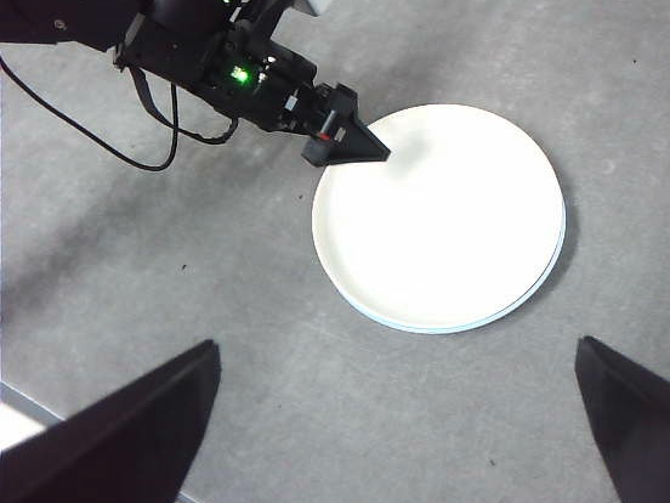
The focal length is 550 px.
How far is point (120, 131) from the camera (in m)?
0.604
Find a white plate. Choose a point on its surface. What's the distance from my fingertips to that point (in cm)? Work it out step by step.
Where the fingertips would meet: at (402, 355), depth ≈ 12.3 cm
White plate: at (435, 238), depth ≈ 45.7 cm
Ahead = object depth − fingertip depth = 45.7 − 12.3 = 33.4 cm
Right of the fingertips ≈ 3.0 cm
Down from the fingertips ≈ -1.8 cm
Total distance = √(ahead² + right² + down²) = √(33.4² + 3.0² + (-1.8)²) = 33.6 cm
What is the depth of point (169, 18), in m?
0.328
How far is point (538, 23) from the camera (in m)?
0.567
